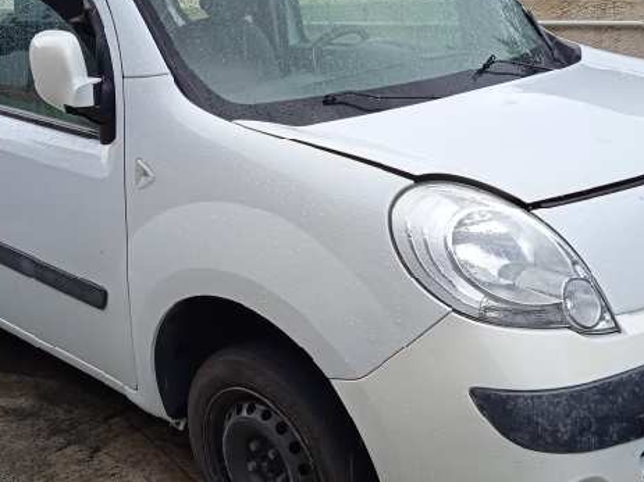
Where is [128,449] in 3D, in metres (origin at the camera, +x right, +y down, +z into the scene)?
(-0.69, 0.74, 3.38)

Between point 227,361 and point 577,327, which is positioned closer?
point 577,327

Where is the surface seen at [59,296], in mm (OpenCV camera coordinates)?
(-845, 179, 3040)

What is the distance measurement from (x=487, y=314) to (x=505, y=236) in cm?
18

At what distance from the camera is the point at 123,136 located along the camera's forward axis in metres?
2.64

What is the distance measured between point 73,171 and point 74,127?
0.13 meters

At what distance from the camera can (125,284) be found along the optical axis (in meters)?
2.73

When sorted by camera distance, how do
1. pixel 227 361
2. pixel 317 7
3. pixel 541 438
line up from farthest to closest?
pixel 317 7 → pixel 227 361 → pixel 541 438

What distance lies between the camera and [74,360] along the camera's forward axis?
3.15 m

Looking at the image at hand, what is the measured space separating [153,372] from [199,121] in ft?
2.54

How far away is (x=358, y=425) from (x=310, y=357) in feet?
0.66

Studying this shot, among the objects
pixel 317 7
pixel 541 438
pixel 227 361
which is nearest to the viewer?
pixel 541 438

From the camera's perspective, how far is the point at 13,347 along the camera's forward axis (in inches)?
173

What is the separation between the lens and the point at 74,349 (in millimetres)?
3114

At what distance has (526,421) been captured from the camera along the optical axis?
1.96 metres

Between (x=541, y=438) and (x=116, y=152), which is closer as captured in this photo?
(x=541, y=438)

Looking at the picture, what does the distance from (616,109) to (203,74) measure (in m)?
1.12

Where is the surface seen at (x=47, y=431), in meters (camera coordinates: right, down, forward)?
(-1.03, 0.71, 3.54)

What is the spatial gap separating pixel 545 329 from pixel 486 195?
0.32 m

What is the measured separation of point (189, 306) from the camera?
2599 mm

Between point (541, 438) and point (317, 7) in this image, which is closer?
point (541, 438)

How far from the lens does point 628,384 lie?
6.60ft

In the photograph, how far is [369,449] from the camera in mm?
2190
